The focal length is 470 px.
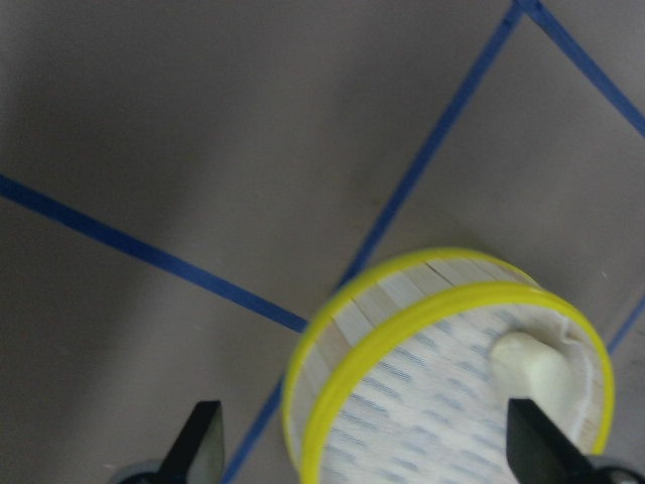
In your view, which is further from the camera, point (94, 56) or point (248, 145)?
point (248, 145)

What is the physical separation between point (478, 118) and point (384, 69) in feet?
0.231

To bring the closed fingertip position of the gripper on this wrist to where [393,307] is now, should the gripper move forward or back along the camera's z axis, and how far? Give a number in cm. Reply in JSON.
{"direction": "forward", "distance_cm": 10.4}

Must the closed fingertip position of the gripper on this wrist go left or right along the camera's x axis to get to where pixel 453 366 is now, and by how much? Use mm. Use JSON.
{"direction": "right", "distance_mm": 65}

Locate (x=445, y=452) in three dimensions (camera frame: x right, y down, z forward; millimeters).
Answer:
(77, 132, 296)

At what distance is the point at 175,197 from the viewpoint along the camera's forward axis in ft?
0.840

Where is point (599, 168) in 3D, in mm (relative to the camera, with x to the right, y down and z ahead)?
(194, -53, 330)

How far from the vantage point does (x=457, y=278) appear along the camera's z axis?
27.4 centimetres

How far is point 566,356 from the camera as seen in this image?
26.9 centimetres

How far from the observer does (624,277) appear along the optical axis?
0.371 meters

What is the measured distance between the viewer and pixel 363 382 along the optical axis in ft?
0.896

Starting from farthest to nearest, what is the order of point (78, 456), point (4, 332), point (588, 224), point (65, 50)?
point (588, 224)
point (78, 456)
point (4, 332)
point (65, 50)

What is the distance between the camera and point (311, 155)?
0.885 feet

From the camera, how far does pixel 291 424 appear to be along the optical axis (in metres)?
0.292

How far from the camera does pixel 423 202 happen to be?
0.983ft

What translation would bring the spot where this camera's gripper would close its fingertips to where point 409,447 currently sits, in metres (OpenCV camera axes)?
(0.040, 0.070, 0.132)

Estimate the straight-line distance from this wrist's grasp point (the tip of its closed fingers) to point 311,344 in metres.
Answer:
0.138

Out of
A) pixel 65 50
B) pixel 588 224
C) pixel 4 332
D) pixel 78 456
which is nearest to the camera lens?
pixel 65 50

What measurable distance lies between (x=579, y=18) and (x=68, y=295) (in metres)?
0.345

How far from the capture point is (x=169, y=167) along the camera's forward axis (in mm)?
250

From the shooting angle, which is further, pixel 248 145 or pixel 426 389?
pixel 426 389

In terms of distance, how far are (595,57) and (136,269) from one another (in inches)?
12.32

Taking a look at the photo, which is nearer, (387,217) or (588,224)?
(387,217)

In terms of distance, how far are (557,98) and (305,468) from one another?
276 millimetres

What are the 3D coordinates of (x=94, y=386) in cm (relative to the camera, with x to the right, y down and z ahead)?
(-13.8, 8.5, 27.9)

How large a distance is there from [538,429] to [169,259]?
0.207 meters

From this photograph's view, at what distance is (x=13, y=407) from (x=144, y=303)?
0.097 metres
